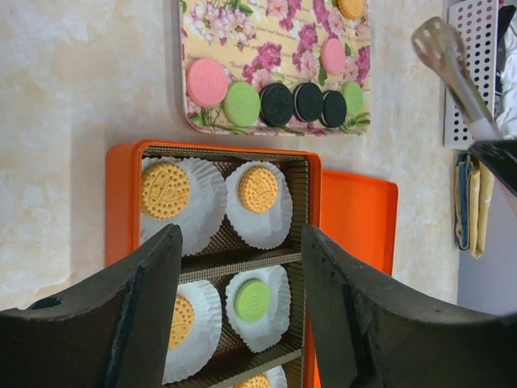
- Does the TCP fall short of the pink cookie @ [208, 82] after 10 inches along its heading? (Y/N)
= N
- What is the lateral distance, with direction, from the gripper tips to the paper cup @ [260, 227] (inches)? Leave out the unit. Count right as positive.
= 0.8
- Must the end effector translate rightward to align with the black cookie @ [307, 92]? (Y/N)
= Y
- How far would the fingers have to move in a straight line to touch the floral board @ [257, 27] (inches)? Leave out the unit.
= 11.8
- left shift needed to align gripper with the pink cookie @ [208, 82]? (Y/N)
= Y
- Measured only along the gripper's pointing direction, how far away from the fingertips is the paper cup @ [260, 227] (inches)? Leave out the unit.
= 5.4
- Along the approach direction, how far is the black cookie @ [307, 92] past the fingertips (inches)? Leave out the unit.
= 10.7
